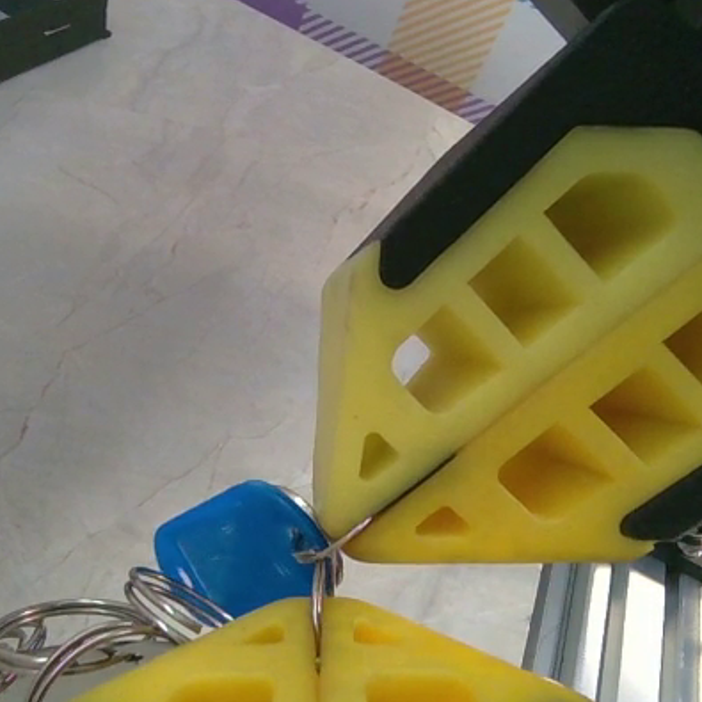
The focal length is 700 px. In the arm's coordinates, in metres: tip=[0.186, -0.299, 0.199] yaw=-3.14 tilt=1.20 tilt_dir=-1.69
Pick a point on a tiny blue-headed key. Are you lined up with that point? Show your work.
Tiny blue-headed key: at (258, 571)
Where the gripper would land if lowered vertically: below the picture
Offset right in the picture ≈ -0.006 m
Offset up in the picture ≈ 0.014 m
Picture right, in the arm's axes = (cos(yaw), sin(yaw)) = (cos(-3.14), sin(-3.14)) = (-1.000, -0.002)
Picture up, in the arm's axes = (-sin(yaw), cos(yaw)) = (0.002, -1.000)
Move = offset right × picture right + offset up × picture up = -0.006 × (-1.000, -0.002) + 0.014 × (0.002, -1.000) = (0.006, -0.014) m
New position = tip + move = (0.186, -0.299) + (0.006, -0.014) = (0.192, -0.313) m
Distance to move = √(0.006² + (-0.014)²) = 0.015 m
Lined up (within 0.02 m)? 0.015 < 0.02, so yes
